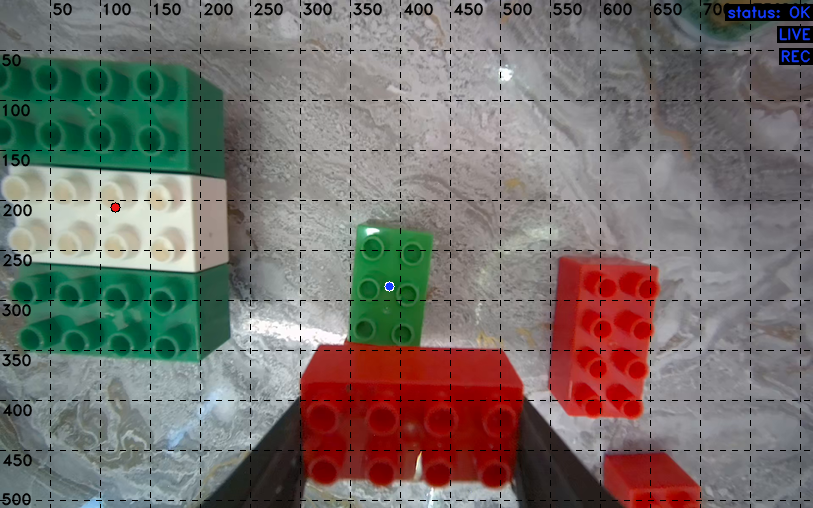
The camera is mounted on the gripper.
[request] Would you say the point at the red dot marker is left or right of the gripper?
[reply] It's left for the point at the red dot marker.
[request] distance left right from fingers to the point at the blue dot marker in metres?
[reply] For the point at the blue dot marker: 0.008 metres left.
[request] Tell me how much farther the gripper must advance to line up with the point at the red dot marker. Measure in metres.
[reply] Approx. 0.027 metres.
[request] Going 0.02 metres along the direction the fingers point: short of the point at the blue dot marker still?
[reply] Yes
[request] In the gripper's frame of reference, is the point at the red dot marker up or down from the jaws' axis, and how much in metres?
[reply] It's 0.057 metres up.
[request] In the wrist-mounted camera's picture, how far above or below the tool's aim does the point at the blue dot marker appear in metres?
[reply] Just 0.022 metres up.
